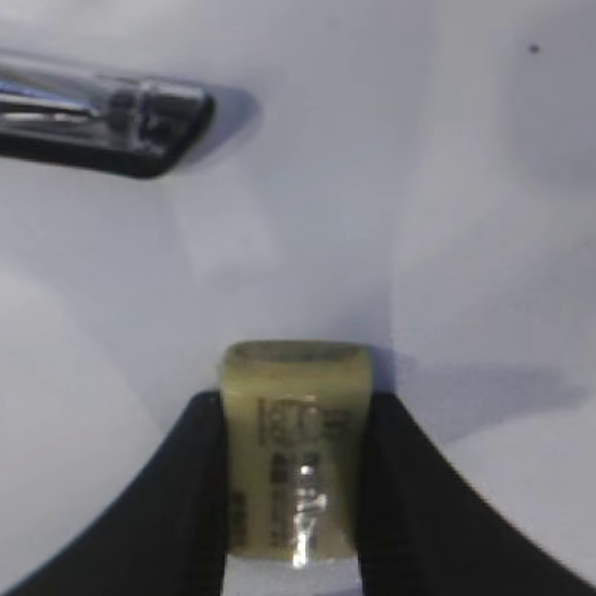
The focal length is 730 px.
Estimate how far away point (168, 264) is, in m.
0.108
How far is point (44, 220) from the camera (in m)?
0.105
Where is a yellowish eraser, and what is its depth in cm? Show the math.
Location: (297, 455)
Edge pixels: (296, 340), (296, 568)
Apparent size = 568 - 340 = 228 px
Real size ≈ 3.5 cm
Depth = focal length * real size / apparent size = 730 * 3.5 / 228 = 11.2 cm
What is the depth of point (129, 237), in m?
0.106
